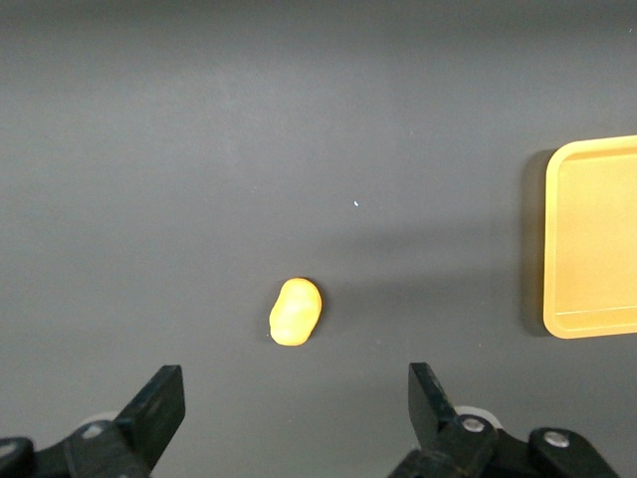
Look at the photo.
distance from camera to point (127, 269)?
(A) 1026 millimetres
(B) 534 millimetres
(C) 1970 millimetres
B
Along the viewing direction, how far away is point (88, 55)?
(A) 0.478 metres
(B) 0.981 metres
A
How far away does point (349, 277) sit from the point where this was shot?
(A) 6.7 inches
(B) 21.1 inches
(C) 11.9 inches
B
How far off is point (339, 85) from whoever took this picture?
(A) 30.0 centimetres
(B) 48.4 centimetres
B
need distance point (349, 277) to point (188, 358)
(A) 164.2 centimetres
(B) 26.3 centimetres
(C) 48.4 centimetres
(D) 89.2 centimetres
B
